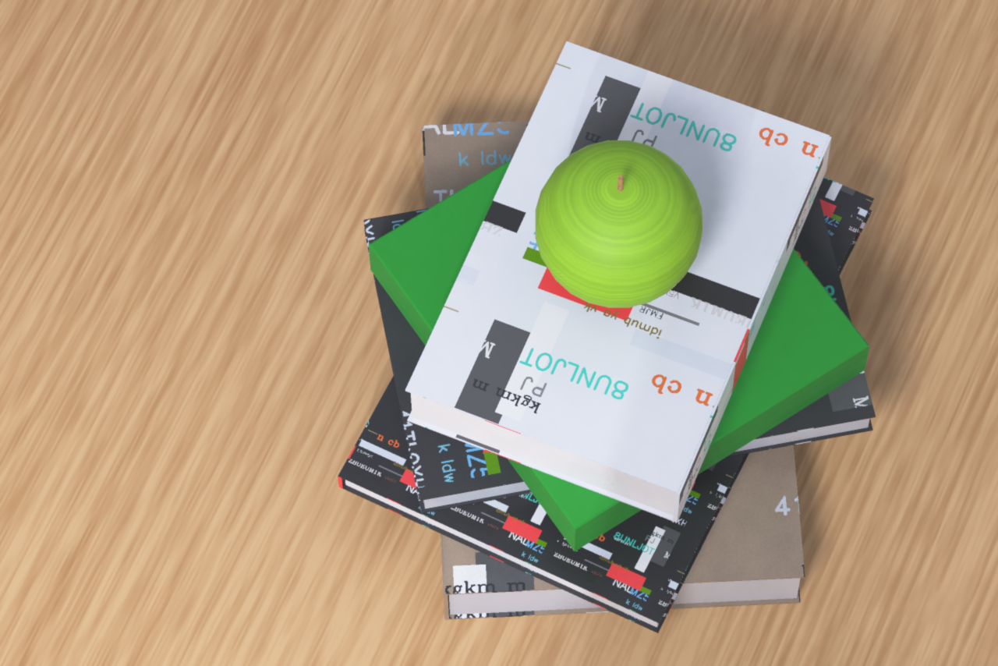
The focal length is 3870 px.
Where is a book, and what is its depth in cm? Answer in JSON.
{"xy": [619, 366], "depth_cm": 166.6}
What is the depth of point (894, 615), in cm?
174.8
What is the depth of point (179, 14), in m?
1.880
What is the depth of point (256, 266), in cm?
182.3
